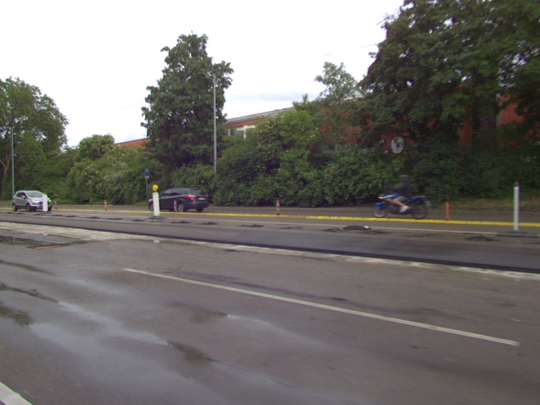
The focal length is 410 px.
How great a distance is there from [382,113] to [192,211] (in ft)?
37.7

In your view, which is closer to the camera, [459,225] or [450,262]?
[450,262]

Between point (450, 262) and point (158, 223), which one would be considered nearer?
point (450, 262)

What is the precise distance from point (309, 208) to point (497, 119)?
12088mm

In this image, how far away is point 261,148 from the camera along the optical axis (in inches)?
1079

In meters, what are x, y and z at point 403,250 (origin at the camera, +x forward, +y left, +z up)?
(8.96, -2.75, -0.97)

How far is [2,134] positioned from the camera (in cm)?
5829

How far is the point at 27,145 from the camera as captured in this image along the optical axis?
168 ft

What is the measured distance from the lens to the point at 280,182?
2723cm

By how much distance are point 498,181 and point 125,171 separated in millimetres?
29509

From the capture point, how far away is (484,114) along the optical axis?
2167cm

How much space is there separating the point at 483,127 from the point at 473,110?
5151 mm

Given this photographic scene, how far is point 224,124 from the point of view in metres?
39.9

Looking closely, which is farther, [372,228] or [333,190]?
[333,190]

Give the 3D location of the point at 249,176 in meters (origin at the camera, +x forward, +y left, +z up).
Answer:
(29.68, 1.52, 1.86)

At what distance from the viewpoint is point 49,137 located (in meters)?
57.7

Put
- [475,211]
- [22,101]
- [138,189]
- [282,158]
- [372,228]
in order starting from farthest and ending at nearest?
[22,101]
[138,189]
[282,158]
[475,211]
[372,228]

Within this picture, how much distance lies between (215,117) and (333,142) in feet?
39.9

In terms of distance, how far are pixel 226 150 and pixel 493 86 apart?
19040 millimetres

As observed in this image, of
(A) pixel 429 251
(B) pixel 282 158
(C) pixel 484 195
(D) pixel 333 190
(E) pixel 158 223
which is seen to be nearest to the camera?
(A) pixel 429 251

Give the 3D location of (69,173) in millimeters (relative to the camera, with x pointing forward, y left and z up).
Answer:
(42310, 22102, 3066)

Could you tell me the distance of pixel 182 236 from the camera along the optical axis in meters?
12.2

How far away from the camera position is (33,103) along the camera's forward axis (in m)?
53.5
